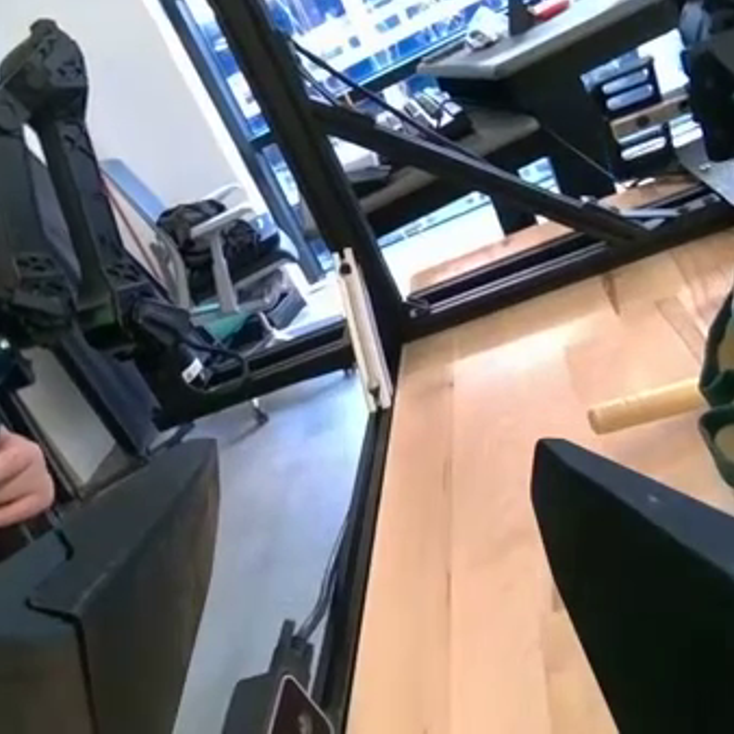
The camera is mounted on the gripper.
Relative to my fingertips, how far to the side is the pale wooden tool handle located at (x=659, y=405)? Use meters.
right: 0.182 m
Question for the scene: gripper goes 0.6 m ahead in its facing direction — is the pale wooden tool handle located at (x=659, y=405) still beyond it?
no
